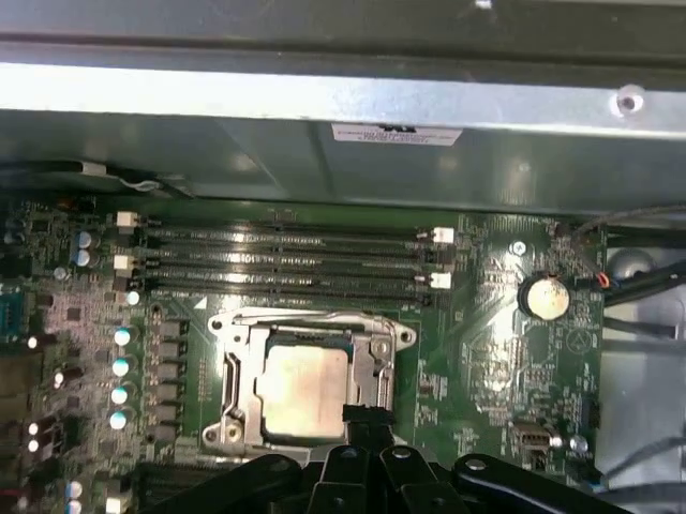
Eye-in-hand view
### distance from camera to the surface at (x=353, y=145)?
11.3 cm

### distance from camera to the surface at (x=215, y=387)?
21.5 cm

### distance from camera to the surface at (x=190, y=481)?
21.2 cm

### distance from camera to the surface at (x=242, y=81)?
6.3 cm

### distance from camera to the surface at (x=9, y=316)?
21.4 cm

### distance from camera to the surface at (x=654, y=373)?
22.1 cm

